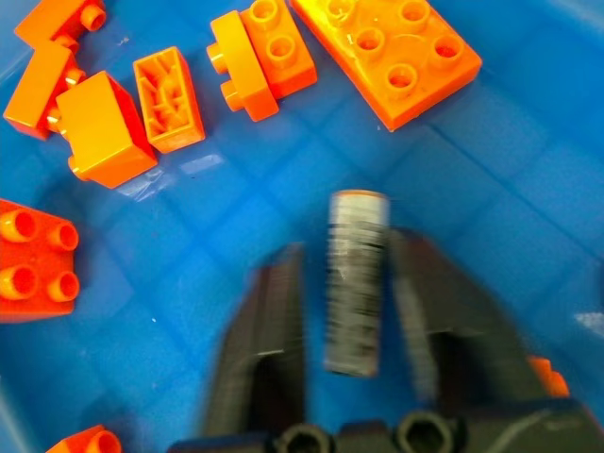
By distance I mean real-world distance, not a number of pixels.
Straight-line distance, point (125, 397) to point (491, 50): 159 mm.
Relative to the camera, point (156, 338) sits at a depth of 116 mm.
From the camera's viewpoint, the closer of point (447, 343) and point (519, 39) is point (447, 343).
Out of point (377, 430) and point (125, 190), the one further from the camera is point (125, 190).
The segment joining point (447, 343) and point (519, 39) has a length of 103 mm.
